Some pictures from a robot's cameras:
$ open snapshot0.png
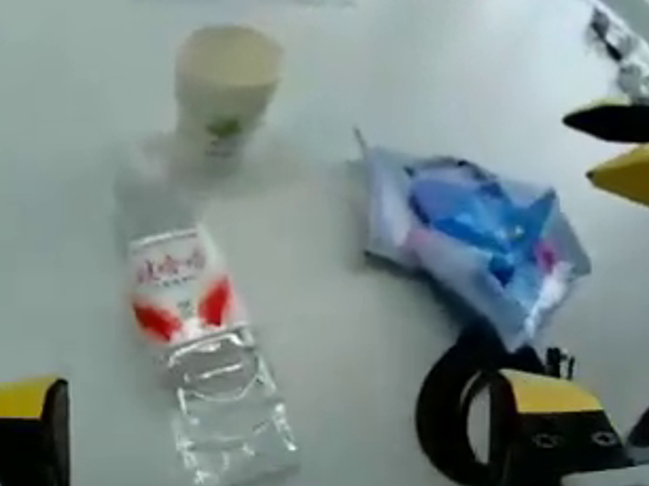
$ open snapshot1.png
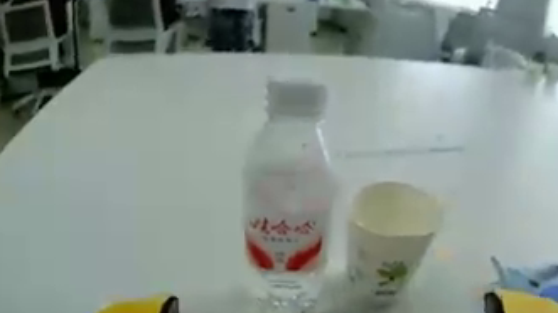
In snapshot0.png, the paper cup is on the left.
